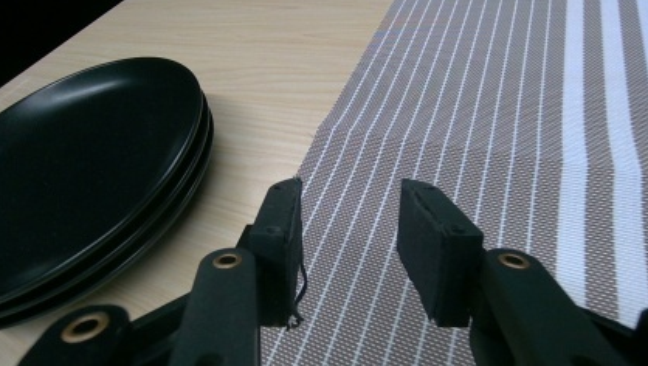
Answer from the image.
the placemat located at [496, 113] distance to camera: 22 cm
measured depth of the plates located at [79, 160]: 24 cm
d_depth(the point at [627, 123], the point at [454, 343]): 5 cm
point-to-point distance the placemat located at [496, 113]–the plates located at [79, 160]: 30 cm
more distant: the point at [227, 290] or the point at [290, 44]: the point at [290, 44]
